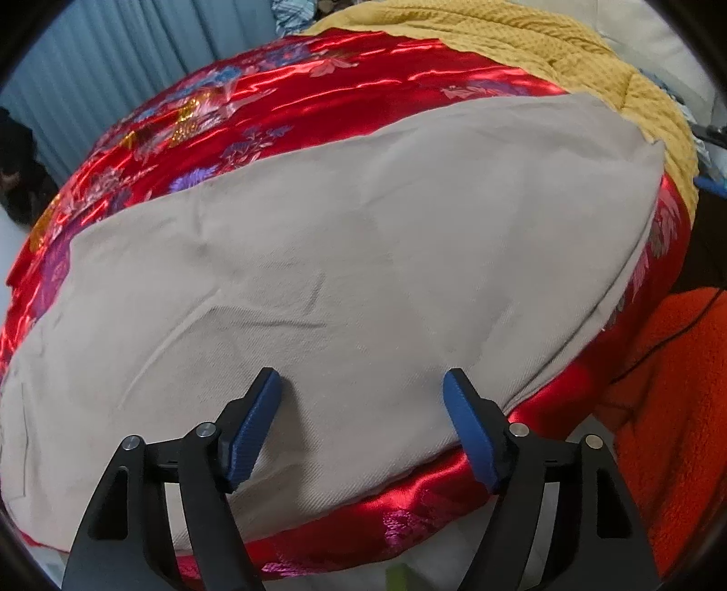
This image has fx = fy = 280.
**camera to point (534, 257) distance pls
[1] 357 mm [2] 211 mm [3] 124 mm [4] 606 mm**
3

**What depth does the camera see the glossy red satin bedspread located at (291, 87) at?
[1] 566 mm [2] 189 mm [3] 327 mm [4] 110 mm**
3

**Is point (197, 241) or point (401, 95) the nearer one?
[1] point (401, 95) [2] point (197, 241)**
2

**Depth to point (474, 450), please.
[1] 128 mm [2] 74 mm [3] 43 mm**
2

**Estimate how far from the lens point (219, 265) is.
[1] 67 mm [2] 141 mm**
2

**Work out how far the glossy red satin bedspread located at (291, 87) is from point (474, 450).
[1] 476 mm [2] 238 mm**
1

